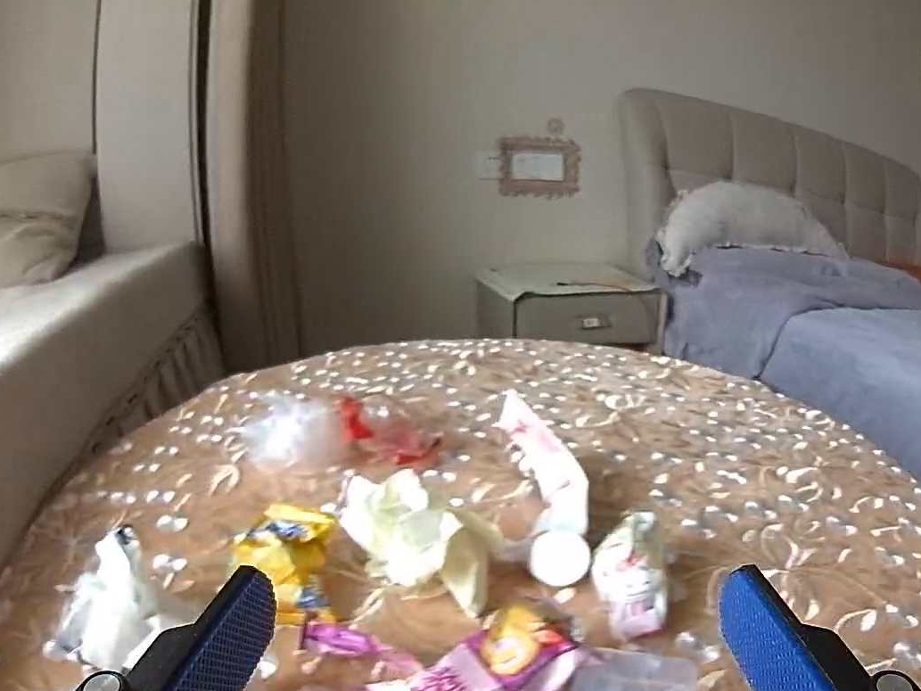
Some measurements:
Would a person facing the camera see the red wrapper at <387, 428> to the left of the nightstand at <564, 301>?
Answer:
no
From the camera's view, which of the two is not the leftmost: the small white-and-pink packet at <630, 571> or the red wrapper at <387, 428>?
Answer:
the small white-and-pink packet
Suppose someone mistakenly exchanged the positions of the yellow wrapper at <287, 552> and the small white-and-pink packet at <630, 571>. Would the small white-and-pink packet at <630, 571> end up on the right or left of the yellow wrapper at <287, 552> from this camera's view?
Answer:
left
Trimming the image upward from its lower edge, which of the white tube at <547, 468> or the nightstand at <564, 301> is the first to be trimmed off?
Answer:
the white tube
Which direction, left or right in the image, do you nudge the white tube at <547, 468> to move it nearer the yellow wrapper at <287, 552>?
Answer:
left
